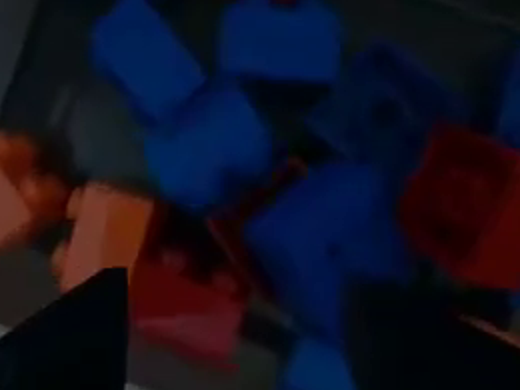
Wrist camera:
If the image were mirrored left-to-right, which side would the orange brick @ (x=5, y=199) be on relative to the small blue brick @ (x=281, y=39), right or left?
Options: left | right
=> right
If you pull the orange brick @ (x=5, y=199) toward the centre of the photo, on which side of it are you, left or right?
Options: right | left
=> right
